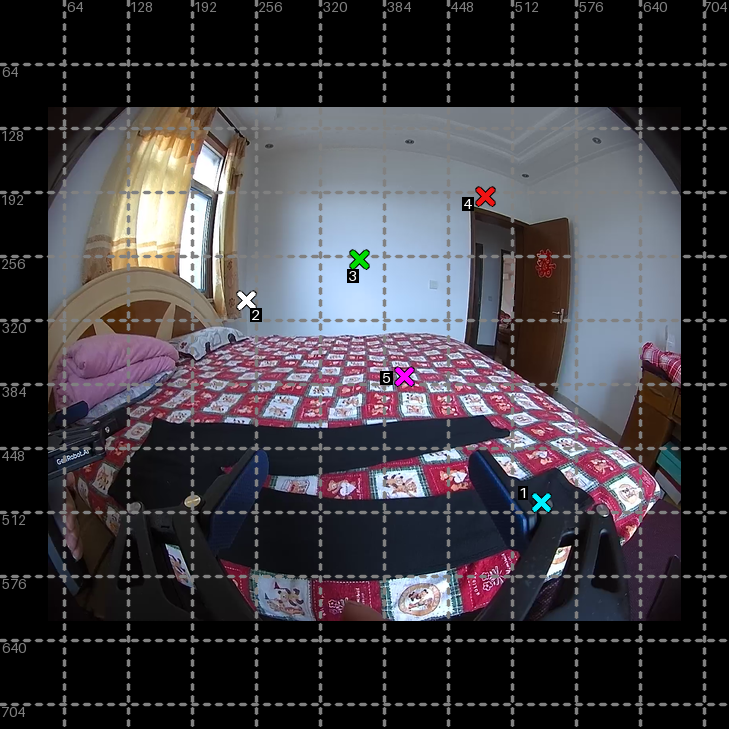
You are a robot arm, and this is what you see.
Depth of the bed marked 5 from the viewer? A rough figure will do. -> ~87 cm
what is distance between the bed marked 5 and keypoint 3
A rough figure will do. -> ~191 cm
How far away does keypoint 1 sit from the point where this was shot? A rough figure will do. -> ~7 cm
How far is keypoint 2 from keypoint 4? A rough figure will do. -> ~307 cm
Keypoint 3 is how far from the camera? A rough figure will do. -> ~231 cm
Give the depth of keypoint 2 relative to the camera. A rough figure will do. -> ~235 cm
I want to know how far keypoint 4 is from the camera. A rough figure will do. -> ~204 cm
